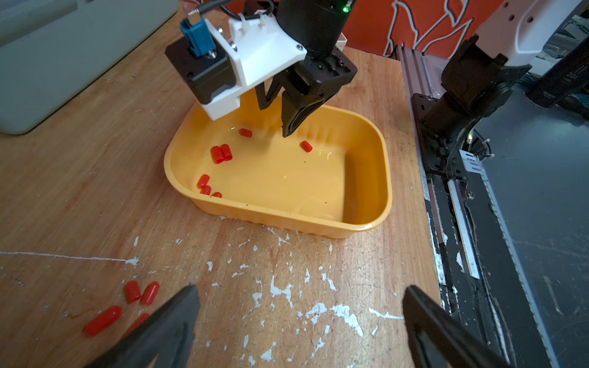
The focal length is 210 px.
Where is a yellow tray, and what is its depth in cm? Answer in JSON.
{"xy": [322, 192], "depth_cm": 29.2}
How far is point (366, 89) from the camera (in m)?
0.446
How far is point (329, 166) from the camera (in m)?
0.318
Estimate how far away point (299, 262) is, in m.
0.239
